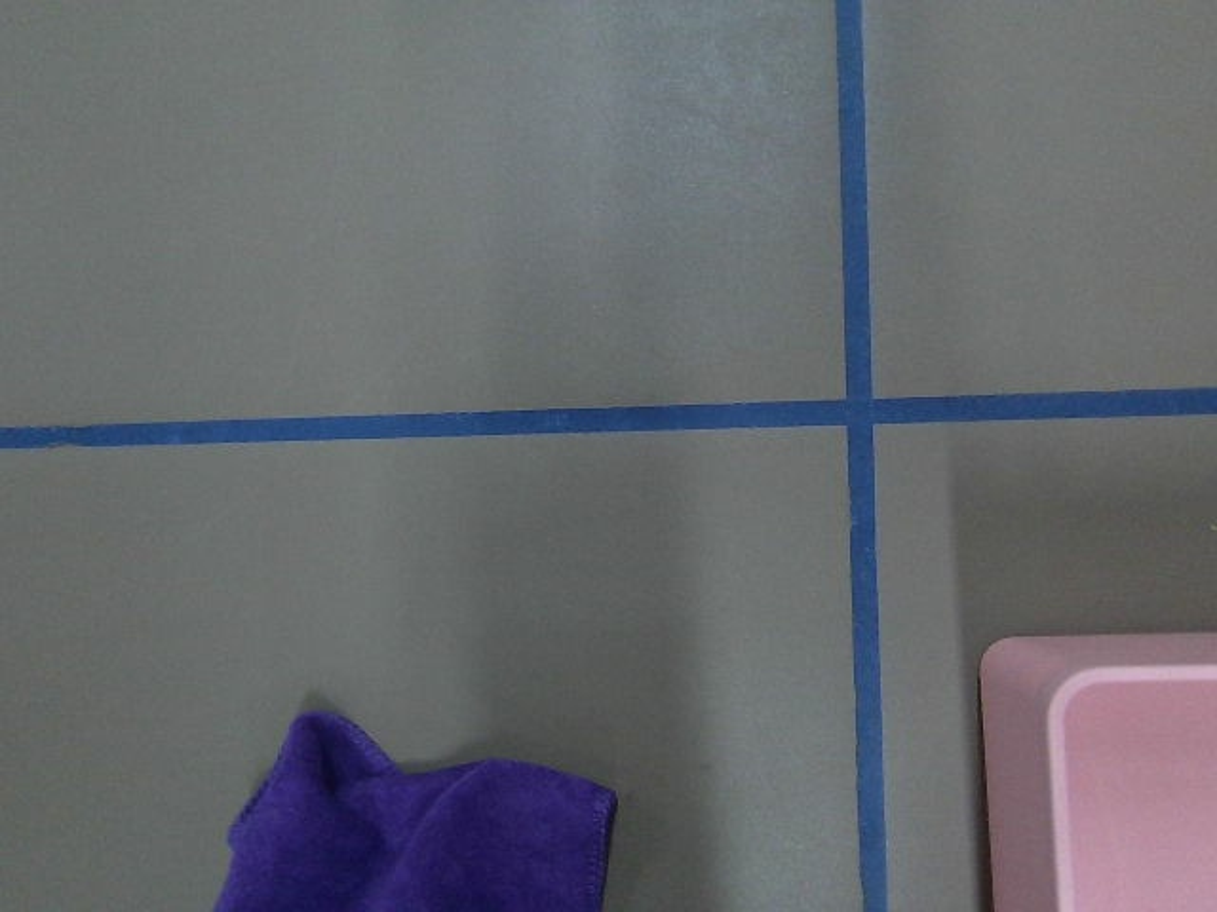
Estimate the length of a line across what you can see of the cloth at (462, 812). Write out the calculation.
Physical span ≈ 14.5 cm
Opposite edges: (242, 812), (613, 812)
Apparent span = 613 - 242 = 371 px
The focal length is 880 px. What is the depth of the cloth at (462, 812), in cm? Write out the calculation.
Distance from the camera = focal length · physical span / apparent span = 880 · 14.5 / 371 = 34.4 cm
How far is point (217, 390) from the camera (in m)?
0.38
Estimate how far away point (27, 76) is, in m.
0.40
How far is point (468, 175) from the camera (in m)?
0.37
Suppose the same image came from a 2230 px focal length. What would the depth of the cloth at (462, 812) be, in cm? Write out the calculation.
Distance from the camera = focal length · physical span / apparent span = 2230 · 14.5 / 371 = 87.2 cm
